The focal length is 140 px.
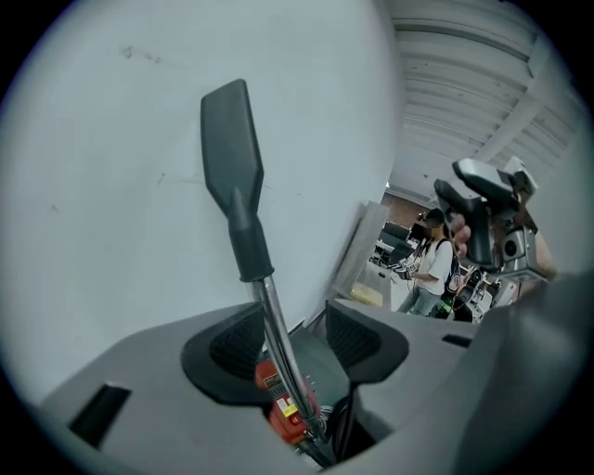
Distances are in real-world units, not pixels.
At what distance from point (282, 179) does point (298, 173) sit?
2.10 inches

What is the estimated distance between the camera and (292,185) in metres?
0.33

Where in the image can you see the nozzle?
(231, 168)

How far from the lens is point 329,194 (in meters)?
0.48

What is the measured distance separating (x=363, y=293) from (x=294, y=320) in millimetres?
488

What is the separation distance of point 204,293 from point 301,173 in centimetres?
35.3

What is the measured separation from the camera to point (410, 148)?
228.8 centimetres

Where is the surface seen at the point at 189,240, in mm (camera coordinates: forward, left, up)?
(195, 174, -7)

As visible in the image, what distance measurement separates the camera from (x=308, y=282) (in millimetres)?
678

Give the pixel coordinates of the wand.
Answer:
(277,334)

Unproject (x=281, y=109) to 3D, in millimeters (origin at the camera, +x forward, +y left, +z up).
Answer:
(211, 29, 243)

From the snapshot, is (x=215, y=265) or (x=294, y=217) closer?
(x=215, y=265)

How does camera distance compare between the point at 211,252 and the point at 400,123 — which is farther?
the point at 400,123

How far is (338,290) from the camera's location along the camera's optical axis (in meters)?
0.90

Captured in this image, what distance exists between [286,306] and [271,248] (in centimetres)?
36.3

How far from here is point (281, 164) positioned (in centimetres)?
27.5

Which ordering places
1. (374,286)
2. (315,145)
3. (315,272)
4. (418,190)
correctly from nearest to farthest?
(315,145) < (315,272) < (374,286) < (418,190)

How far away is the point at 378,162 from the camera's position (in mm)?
842

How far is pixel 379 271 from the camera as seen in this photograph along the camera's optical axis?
1427mm
